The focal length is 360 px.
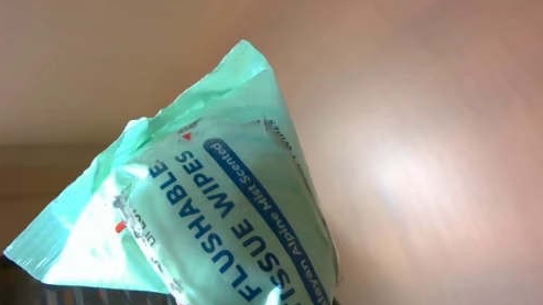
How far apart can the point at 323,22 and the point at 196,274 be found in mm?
311

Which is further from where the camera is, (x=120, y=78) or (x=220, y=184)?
(x=120, y=78)

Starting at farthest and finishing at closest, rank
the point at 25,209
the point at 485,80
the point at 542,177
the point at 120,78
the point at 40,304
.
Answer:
the point at 25,209 > the point at 120,78 > the point at 40,304 > the point at 485,80 > the point at 542,177

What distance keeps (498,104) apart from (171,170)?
22.6 centimetres

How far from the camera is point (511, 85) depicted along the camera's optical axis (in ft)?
0.725

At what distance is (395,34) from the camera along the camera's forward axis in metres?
0.280

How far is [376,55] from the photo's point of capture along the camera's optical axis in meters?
0.296

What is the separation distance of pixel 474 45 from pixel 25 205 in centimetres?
81.1

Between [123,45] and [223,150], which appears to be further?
[123,45]

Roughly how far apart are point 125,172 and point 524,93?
23.3cm

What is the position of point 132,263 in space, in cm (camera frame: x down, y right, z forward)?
(2.9, -3.6, 9.2)

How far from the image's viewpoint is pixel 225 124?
3.46 inches

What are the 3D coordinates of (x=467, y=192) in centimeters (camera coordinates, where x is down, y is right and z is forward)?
(2.7, 13.5, 24.5)

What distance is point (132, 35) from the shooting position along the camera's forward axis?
0.520m

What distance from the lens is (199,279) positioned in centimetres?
7.0

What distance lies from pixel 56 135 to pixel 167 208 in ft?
2.595

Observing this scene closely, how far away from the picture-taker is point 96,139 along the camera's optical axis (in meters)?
0.814

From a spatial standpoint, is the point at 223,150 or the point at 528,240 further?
the point at 528,240

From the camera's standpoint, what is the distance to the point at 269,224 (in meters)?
0.076

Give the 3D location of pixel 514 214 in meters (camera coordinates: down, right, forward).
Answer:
(0.039, 0.153, 0.224)

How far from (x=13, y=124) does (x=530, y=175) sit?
30.39 inches

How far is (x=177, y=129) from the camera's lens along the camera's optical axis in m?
0.093

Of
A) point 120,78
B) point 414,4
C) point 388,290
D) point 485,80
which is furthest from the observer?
point 120,78
